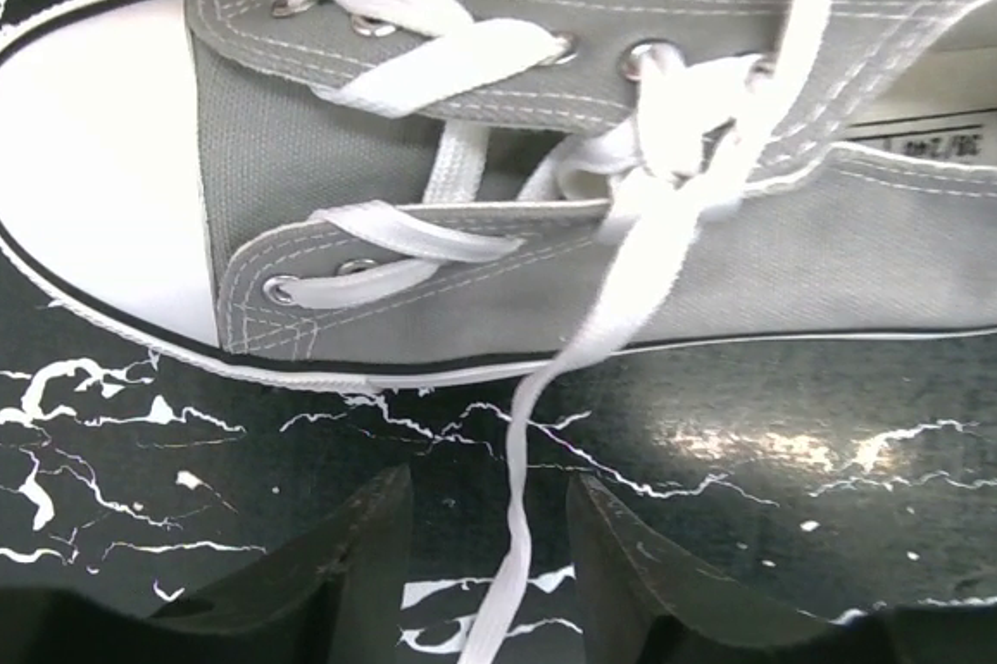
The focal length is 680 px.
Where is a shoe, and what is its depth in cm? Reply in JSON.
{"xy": [302, 185], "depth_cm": 13.1}
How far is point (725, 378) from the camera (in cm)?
17.7
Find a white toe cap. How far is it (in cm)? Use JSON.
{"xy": [88, 173], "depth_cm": 13.3}
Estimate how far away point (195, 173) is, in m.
0.13
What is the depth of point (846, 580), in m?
0.19
